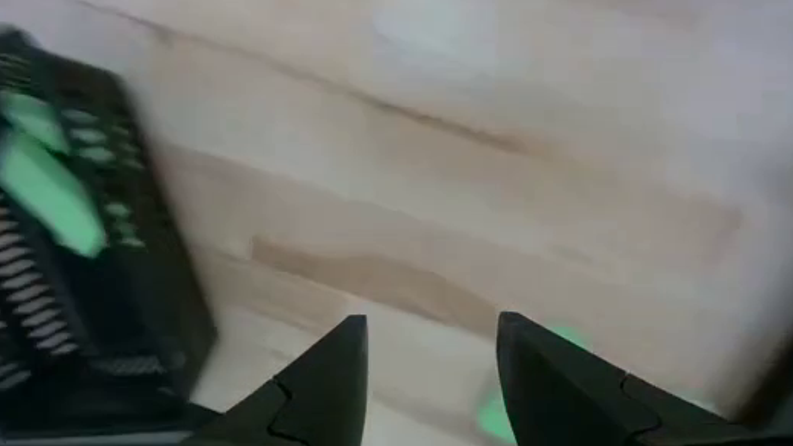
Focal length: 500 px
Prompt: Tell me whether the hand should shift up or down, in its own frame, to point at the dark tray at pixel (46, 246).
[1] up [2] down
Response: [2] down

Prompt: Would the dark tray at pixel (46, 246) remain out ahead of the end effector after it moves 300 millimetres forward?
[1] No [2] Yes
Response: [1] No

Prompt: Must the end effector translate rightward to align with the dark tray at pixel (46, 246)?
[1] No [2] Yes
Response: [1] No

